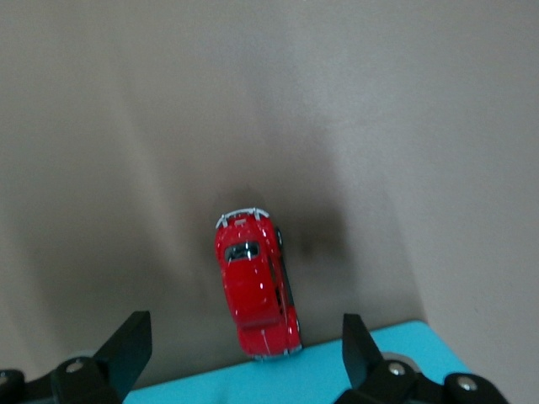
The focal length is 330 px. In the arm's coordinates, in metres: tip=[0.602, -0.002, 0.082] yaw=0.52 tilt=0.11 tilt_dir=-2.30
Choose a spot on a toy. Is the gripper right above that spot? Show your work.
Toy: at (254, 285)
Going straight down, the gripper lands at: (262, 284)
Gap right in the picture ≈ -0.005 m
Gap up in the picture ≈ -0.001 m
Picture right, in the arm's axes = (cos(yaw), sin(yaw)) = (cos(0.52), sin(0.52)) = (0.868, 0.497)
Picture up, in the arm's axes = (-sin(yaw), cos(yaw)) = (-0.497, 0.868)
Move = gap right * picture right + gap up * picture up = -0.005 * (0.868, 0.497) + (-0.001) * (-0.497, 0.868) = (-0.004, -0.003) m
Target = tip + move = (0.602, -0.002) + (-0.004, -0.003) = (0.598, -0.005) m
Length of the move = sqrt((-0.004)^2 + (-0.003)^2) = 0.005 m
Lined up (within 0.02 m)? 0.005 < 0.02, so yes
